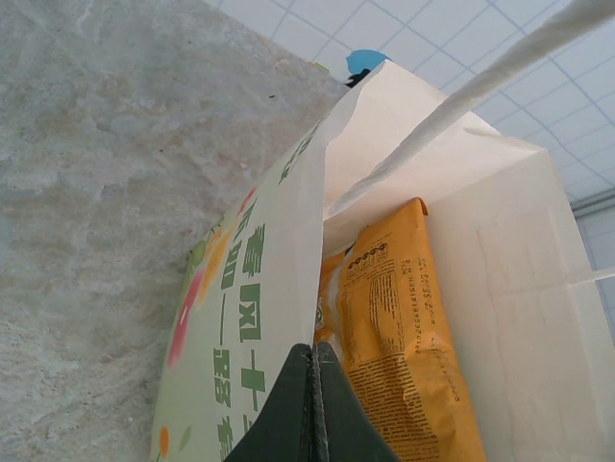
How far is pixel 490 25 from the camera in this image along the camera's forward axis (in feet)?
1.631

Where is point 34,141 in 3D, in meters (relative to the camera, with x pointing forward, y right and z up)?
(0.310, -0.227, 0.076)

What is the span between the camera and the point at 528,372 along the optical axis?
18.2 centimetres

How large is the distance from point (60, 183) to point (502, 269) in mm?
334

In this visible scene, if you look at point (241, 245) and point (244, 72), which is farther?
point (244, 72)

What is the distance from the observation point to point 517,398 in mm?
185

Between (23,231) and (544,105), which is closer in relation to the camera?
(23,231)

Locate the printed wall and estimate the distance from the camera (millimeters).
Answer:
(255, 319), 125 millimeters

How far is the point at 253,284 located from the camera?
133mm

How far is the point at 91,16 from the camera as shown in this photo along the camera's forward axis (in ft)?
1.233

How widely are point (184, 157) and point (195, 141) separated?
0.026m

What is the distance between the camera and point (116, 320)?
30.1cm

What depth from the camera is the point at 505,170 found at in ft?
0.659

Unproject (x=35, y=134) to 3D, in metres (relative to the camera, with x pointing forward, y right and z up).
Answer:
(0.312, -0.227, 0.082)

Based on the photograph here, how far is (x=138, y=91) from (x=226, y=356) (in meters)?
0.331

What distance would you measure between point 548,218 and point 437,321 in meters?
0.078

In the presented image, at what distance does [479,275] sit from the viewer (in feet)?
0.690

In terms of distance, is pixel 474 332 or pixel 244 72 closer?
pixel 474 332
